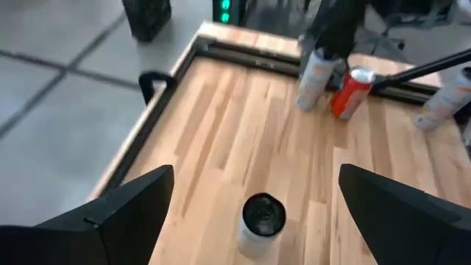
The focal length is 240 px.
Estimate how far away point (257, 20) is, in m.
2.192
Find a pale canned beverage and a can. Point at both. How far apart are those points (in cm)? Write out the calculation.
Pale canned beverage: at (321, 62), depth ~ 49.2 cm
Can: at (360, 76), depth ~ 50.7 cm
Difference across the image ~ 9.5 cm
Depth difference = 50.7 - 49.2 = 1.5 cm
Distance = sqrt(difference across the image**2 + depth difference**2) = sqrt(9.5**2 + 1.5**2) = 9.6 cm
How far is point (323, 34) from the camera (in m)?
0.506
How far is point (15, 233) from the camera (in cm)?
3.9
